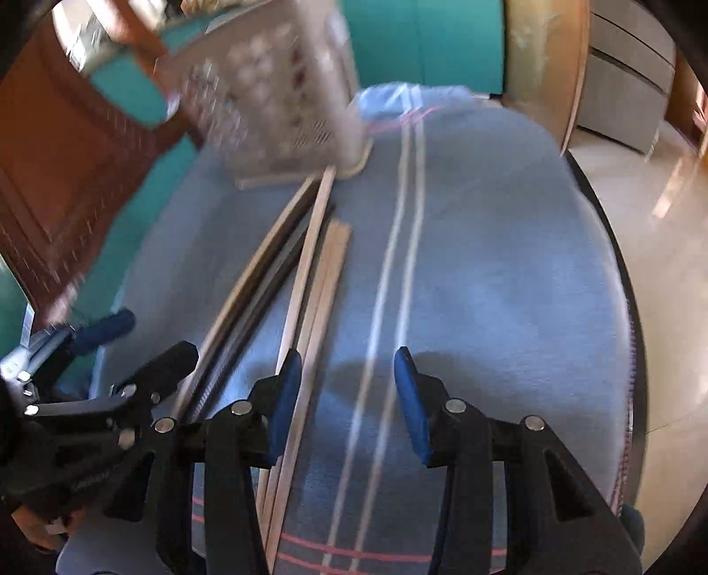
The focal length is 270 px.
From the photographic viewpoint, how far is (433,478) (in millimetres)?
96

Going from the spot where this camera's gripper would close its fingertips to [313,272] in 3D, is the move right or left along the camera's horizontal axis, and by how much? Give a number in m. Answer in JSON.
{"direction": "left", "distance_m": 0.024}

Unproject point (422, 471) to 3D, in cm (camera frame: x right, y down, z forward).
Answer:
(3.2, 8.3, 9.9)

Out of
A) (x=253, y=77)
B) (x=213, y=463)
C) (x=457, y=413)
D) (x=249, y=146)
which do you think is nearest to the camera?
(x=213, y=463)

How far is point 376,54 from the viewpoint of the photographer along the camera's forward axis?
0.99m

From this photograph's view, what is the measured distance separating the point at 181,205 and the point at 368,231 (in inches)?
7.52

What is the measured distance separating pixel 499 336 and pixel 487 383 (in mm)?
24

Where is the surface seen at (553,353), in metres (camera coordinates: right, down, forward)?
(0.101, 0.033, 0.105)

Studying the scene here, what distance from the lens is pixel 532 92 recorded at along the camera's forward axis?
2.222ft

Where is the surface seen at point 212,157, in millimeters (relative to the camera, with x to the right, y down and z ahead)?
(-155, -145, 251)

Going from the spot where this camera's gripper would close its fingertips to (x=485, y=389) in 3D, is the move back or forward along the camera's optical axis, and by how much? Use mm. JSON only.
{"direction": "back", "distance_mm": 19}

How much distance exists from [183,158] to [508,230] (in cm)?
34.6

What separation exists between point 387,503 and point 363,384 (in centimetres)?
6.2

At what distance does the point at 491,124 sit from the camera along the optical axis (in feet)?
0.57

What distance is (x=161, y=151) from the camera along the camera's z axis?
0.21m

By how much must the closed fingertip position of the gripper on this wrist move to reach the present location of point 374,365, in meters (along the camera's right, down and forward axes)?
(0.010, 0.002, 0.002)

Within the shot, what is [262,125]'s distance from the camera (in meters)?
0.17

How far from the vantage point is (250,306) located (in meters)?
0.17

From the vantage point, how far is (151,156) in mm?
203

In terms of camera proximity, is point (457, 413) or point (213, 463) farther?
point (457, 413)

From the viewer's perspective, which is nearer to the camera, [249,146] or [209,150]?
[249,146]

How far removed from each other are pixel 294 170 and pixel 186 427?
0.665 ft

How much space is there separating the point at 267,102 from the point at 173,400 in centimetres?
21.3

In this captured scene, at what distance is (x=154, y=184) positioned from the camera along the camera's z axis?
23.5cm

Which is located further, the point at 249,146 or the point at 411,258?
the point at 249,146

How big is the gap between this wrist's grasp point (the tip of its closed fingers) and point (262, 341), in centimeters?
5.7

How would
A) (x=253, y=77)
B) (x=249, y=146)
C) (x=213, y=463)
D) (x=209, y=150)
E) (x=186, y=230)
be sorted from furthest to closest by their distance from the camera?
(x=209, y=150)
(x=186, y=230)
(x=249, y=146)
(x=253, y=77)
(x=213, y=463)
